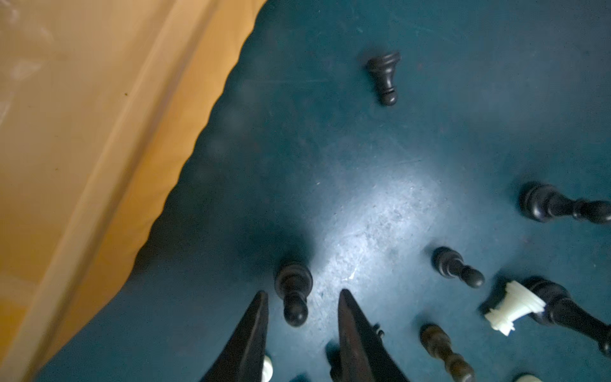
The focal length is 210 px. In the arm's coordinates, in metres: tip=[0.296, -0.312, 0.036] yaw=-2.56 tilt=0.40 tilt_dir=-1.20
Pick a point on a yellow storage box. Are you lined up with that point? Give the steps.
Yellow storage box: at (82, 131)
Going straight down, the gripper lands at: (302, 306)
Error right in the picture ≈ -0.103 m
Error up in the picture ≈ 0.075 m
Picture right, in the arm's axes = (cos(yaw), sin(yaw)) = (cos(-2.56), sin(-2.56)) = (-0.836, -0.549)
Picture up, in the arm's axes = (-sin(yaw), cos(yaw)) = (0.549, -0.836)
Move = error right × picture right + error up × picture up = -0.103 × (-0.836, -0.549) + 0.075 × (0.549, -0.836) = (0.127, -0.006) m
Goal = tip + move = (0.296, -0.312) + (0.127, -0.006) = (0.423, -0.318) m
Length of the move = √(0.127² + (-0.006)²) = 0.127 m
Lined up (within 0.02 m)? 0.127 ≥ 0.02, so no
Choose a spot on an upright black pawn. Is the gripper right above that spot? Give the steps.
Upright black pawn: at (292, 291)
Going straight down, the gripper lands at: (302, 306)
Error right in the picture ≈ -0.004 m
Error up in the picture ≈ 0.003 m
Picture right, in the arm's axes = (cos(yaw), sin(yaw)) = (cos(-2.56), sin(-2.56)) = (-0.836, -0.549)
Picture up, in the arm's axes = (-sin(yaw), cos(yaw)) = (0.549, -0.836)
Move = error right × picture right + error up × picture up = -0.004 × (-0.836, -0.549) + 0.003 × (0.549, -0.836) = (0.005, 0.000) m
Goal = tip + move = (0.296, -0.312) + (0.005, 0.000) = (0.301, -0.312) m
Length of the move = √(0.005² + 0.000²) = 0.005 m
Lined up (within 0.02 m)? 0.005 < 0.02, so yes
